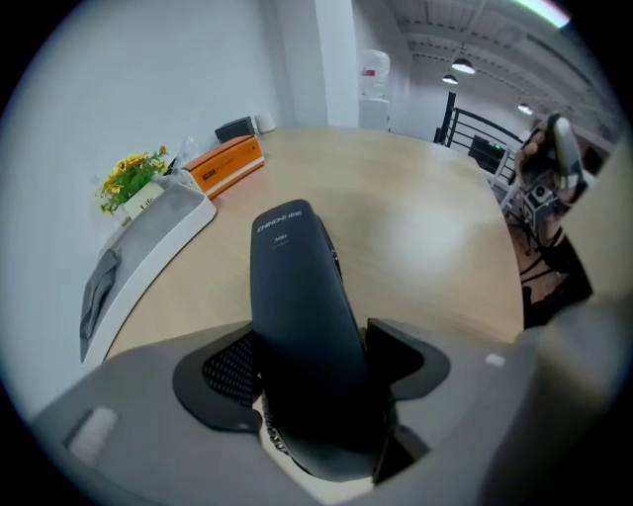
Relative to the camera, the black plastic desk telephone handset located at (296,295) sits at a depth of 9.7 cm.
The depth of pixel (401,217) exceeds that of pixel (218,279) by 2.5 cm.
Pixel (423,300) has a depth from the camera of 11.3 cm.
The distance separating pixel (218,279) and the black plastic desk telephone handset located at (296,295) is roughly 10.8 cm.
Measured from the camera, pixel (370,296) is 12.2 cm away.
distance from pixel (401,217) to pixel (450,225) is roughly 7.4 cm
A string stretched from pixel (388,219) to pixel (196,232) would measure 27.7 cm.
